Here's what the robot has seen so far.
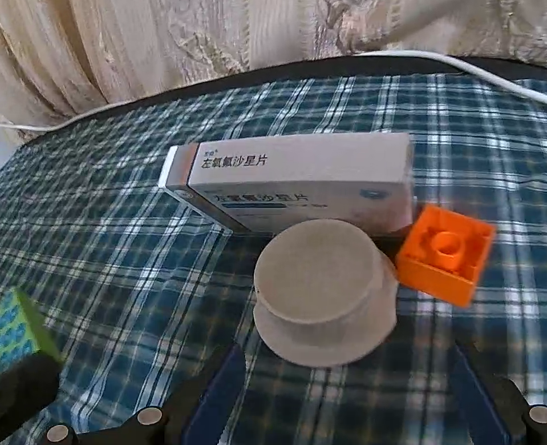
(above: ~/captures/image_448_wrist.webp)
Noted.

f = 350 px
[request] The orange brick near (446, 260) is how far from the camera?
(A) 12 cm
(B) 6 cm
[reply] (A)
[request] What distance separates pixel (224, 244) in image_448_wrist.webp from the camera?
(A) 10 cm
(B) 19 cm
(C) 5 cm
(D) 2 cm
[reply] (B)
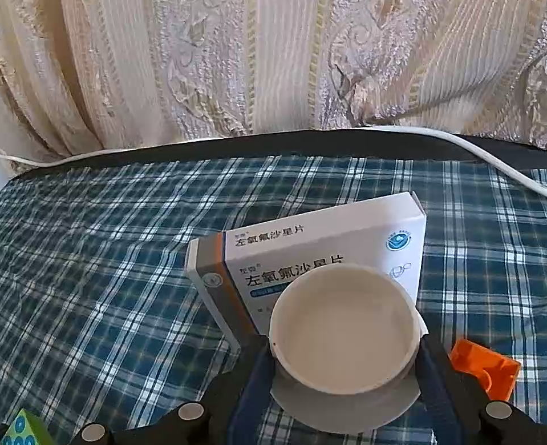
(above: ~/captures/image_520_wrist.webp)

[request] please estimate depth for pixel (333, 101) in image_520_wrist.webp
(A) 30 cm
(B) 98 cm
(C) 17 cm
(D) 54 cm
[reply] (A)
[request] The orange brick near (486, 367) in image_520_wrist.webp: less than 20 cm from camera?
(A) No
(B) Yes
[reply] (B)
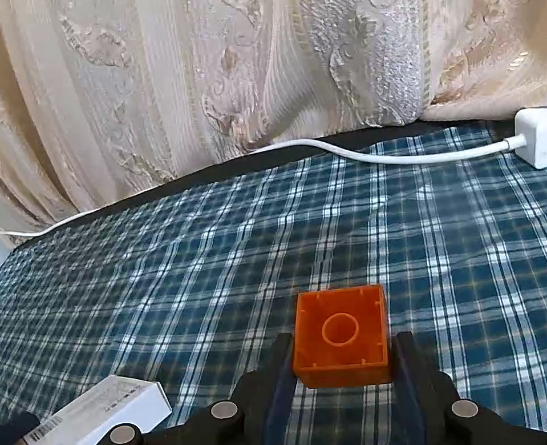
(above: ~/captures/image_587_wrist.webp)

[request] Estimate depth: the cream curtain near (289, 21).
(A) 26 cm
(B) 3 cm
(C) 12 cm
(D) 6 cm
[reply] (A)
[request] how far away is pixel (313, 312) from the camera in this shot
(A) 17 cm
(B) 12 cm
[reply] (B)
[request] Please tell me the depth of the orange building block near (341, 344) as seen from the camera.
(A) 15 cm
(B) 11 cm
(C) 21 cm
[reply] (B)
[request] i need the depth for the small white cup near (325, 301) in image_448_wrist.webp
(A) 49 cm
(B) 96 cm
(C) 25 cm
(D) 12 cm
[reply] (D)
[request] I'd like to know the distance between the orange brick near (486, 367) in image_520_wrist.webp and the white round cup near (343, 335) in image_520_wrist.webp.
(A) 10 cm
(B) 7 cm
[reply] (B)
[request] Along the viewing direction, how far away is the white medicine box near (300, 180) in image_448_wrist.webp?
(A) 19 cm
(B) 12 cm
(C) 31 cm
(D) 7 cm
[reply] (B)
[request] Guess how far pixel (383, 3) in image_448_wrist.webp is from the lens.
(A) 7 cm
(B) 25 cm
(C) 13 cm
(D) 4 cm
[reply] (B)
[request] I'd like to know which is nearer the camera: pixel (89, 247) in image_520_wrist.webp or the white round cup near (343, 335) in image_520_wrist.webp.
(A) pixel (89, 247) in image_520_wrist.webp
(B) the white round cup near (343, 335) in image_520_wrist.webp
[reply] (B)
